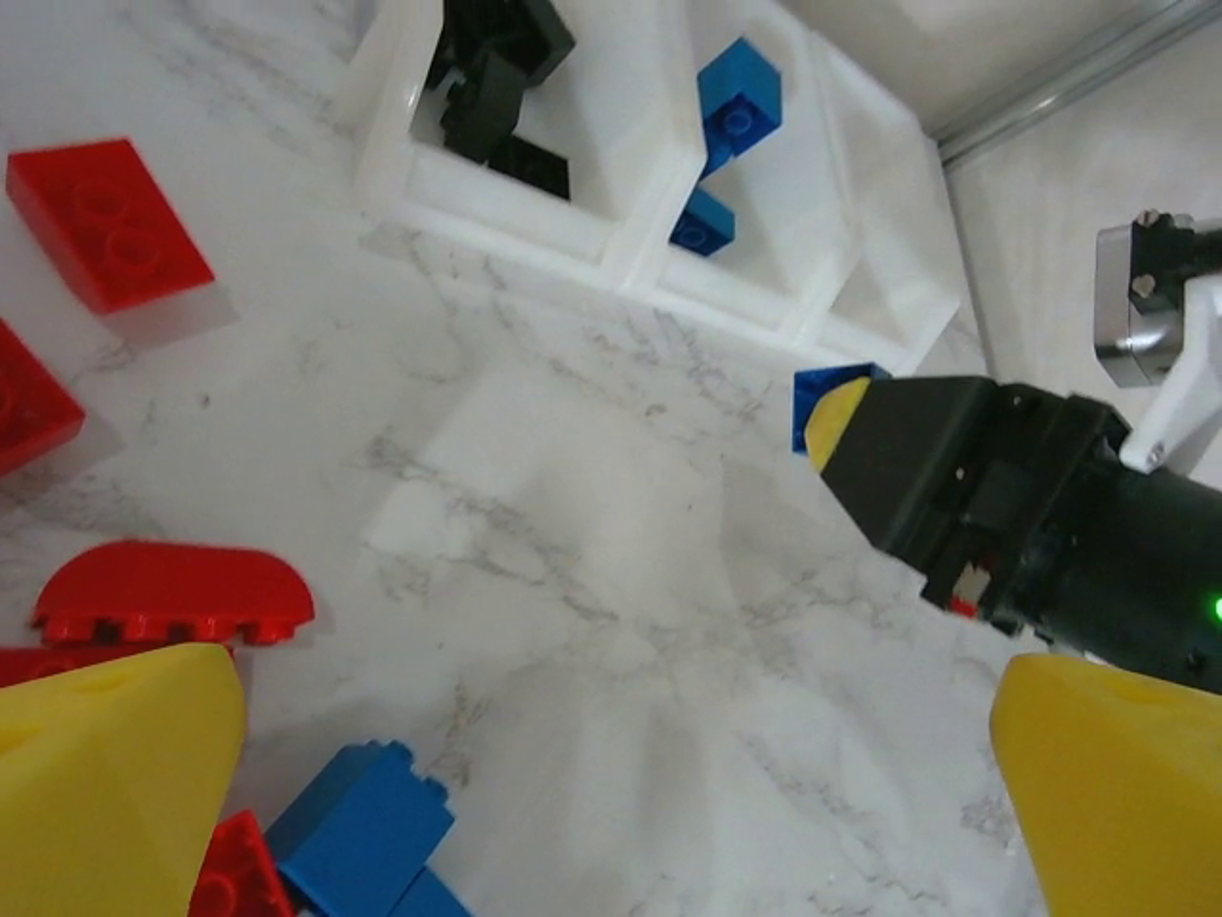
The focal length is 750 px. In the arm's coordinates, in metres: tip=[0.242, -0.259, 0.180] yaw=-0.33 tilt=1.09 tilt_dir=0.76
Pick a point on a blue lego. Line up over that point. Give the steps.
Blue lego: pixel (354, 839)
Going straight down, the gripper lands at: (230, 723)
Offset right in the image ≈ 0.028 m
Offset up in the image ≈ -0.029 m
Image right, in the arm's axes = (cos(yaw), sin(yaw)) = (cos(-0.33), sin(-0.33)) = (0.946, -0.324)
Image up, in the arm's axes = (-sin(yaw), cos(yaw)) = (0.324, 0.946)
Move = offset right · image right + offset up · image up = 0.028 · (0.946, -0.324) + (-0.029) · (0.324, 0.946) = (0.017, -0.037) m
Goal = tip + move = (0.242, -0.259) + (0.017, -0.037) = (0.259, -0.296) m
Length of the move = √(0.017² + (-0.037)²) = 0.041 m
Lined up to begin with (within 0.02 m)? 0.041 ≥ 0.02, so no
